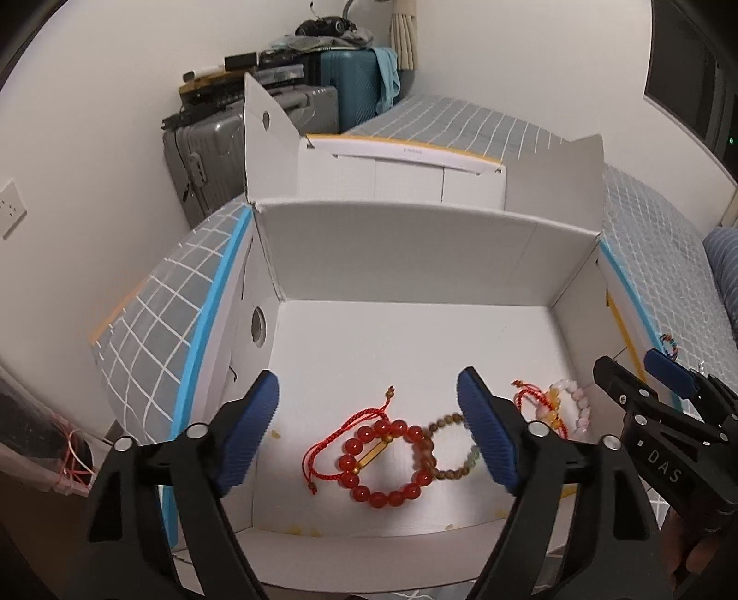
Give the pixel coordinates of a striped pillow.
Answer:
(724, 277)

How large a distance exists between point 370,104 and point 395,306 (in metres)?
0.814

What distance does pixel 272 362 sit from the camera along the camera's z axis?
24.3cm

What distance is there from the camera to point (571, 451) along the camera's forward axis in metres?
0.058

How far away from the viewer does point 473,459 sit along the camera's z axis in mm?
197

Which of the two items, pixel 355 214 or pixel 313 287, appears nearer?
pixel 355 214

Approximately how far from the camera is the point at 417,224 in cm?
21.3

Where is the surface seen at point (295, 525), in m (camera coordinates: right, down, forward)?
(-0.054, 0.168, 0.161)

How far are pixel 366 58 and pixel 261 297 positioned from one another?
0.872 metres

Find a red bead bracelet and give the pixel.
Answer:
[383, 461]

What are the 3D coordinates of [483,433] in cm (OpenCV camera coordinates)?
(3.9, 4.4, 8.2)

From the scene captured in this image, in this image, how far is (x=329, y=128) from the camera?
2.288 feet

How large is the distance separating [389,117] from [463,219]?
776mm

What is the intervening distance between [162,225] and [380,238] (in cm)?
70.6

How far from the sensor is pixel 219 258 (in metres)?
0.308

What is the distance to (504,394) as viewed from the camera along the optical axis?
0.234 meters

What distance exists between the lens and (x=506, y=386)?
23.9 cm

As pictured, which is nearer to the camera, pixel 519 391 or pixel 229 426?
pixel 229 426

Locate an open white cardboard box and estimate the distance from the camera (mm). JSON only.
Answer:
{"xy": [415, 249], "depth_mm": 234}

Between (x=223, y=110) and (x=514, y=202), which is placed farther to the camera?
(x=223, y=110)
